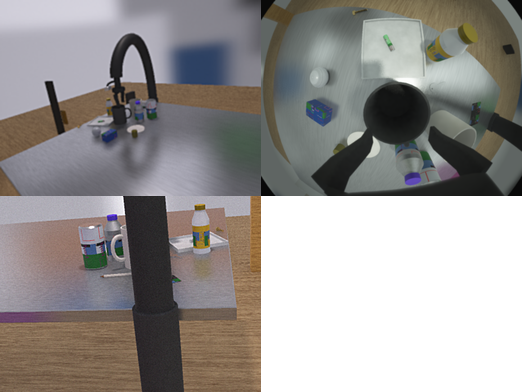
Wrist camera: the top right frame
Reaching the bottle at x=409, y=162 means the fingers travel 2.1 cm to the right, 8.1 cm down and 2.5 cm forward.
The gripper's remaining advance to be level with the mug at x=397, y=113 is 11.9 cm.
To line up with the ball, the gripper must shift left.
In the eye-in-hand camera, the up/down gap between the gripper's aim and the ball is 8.1 cm up.
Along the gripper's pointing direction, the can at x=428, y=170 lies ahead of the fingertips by 3.9 cm.
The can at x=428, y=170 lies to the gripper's right.
